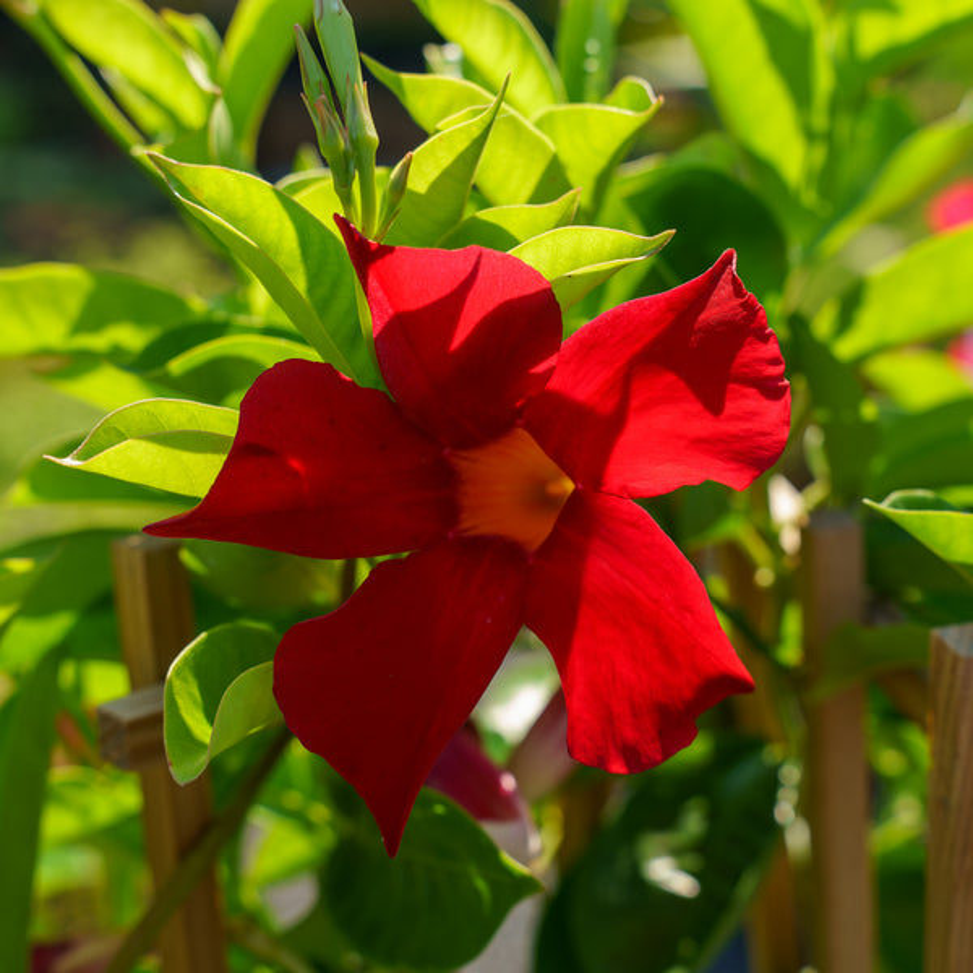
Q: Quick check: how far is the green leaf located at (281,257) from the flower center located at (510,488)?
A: About 48 mm.
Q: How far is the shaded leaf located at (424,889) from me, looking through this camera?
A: About 293 mm.
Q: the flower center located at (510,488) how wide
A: About 18 mm.
